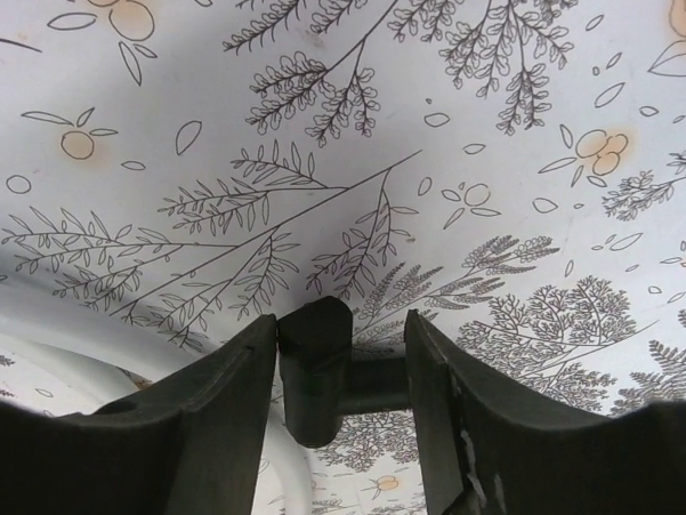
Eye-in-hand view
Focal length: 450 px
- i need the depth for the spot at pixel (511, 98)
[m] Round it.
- 0.13 m.
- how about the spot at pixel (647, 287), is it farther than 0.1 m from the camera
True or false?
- True.
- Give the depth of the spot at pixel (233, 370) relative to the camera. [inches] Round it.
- 4 in.
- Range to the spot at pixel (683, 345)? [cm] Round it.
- 20 cm.
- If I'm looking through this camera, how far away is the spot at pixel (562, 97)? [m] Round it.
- 0.13 m.
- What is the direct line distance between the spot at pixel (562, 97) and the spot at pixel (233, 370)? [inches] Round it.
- 5 in.
